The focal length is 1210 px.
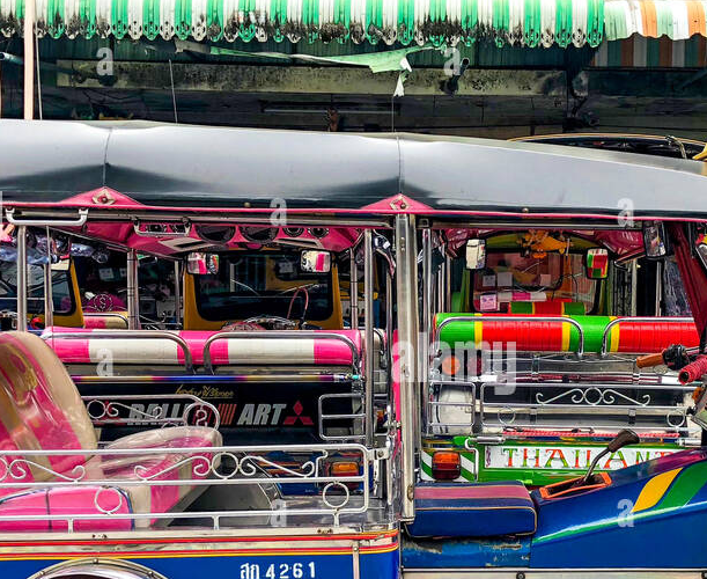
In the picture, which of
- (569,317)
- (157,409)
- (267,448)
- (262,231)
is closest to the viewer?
(267,448)

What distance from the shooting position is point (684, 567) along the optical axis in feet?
14.6

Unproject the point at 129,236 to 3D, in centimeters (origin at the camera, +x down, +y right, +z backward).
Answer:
(-32, -142, -793)

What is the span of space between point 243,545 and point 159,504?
2.42ft

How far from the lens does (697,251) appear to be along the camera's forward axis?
469cm

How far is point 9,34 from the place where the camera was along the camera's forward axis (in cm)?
1153

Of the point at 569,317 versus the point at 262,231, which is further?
the point at 569,317

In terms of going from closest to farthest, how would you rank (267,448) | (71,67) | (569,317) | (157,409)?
1. (267,448)
2. (157,409)
3. (569,317)
4. (71,67)

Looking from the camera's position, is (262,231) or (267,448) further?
(262,231)

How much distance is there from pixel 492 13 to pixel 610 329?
322 cm

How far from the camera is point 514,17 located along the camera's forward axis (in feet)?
36.5

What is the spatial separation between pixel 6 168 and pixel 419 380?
1814 millimetres

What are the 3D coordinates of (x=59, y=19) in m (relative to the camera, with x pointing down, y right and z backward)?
(-2.36, -2.58, -11.29)

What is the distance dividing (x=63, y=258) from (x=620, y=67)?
6.21 meters

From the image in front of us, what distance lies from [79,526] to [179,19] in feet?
25.8

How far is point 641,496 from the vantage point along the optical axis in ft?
15.0

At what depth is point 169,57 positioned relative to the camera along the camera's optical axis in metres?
12.9

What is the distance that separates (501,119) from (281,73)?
2710mm

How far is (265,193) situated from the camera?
396cm

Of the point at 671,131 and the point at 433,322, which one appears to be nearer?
the point at 433,322

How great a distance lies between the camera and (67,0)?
11244mm

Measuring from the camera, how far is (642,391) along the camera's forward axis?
858 centimetres

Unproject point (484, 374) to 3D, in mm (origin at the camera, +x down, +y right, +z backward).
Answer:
(612, 943, -8678)
